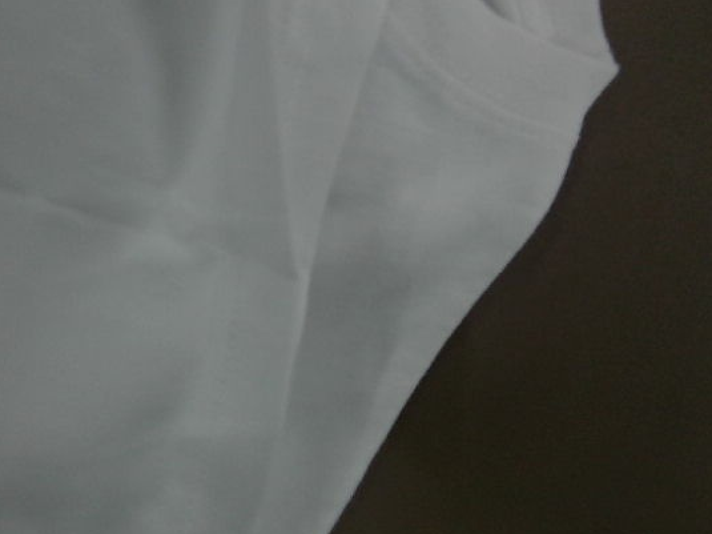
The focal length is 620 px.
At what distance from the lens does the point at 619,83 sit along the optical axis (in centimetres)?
18.2

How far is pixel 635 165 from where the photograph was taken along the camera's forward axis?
0.19 meters

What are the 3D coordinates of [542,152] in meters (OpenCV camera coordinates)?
(0.052, -0.032, 0.172)

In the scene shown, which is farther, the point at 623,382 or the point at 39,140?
the point at 623,382

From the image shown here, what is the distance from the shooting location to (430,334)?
6.71 inches

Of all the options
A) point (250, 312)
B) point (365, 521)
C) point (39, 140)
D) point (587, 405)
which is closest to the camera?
point (39, 140)

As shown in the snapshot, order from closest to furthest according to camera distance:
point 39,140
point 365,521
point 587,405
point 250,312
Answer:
point 39,140, point 250,312, point 365,521, point 587,405

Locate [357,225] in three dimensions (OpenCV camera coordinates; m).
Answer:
(0.000, -0.011, 0.158)

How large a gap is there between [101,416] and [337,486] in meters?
0.07

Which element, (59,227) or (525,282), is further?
(525,282)

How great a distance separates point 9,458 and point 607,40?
191 mm

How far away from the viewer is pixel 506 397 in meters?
0.18

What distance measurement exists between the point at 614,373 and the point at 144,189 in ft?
0.49

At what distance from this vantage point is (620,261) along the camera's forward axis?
19.1 centimetres

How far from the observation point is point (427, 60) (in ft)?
0.52

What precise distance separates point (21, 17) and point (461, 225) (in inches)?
4.55

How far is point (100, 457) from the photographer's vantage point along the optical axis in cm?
14.6

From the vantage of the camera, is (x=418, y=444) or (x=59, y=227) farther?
(x=418, y=444)

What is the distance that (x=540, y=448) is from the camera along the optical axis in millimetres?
191

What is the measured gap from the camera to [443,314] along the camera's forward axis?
17.1cm

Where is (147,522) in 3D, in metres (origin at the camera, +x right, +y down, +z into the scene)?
(-0.052, 0.063, 0.153)

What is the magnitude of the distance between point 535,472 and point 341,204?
0.342 ft

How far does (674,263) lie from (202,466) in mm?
155
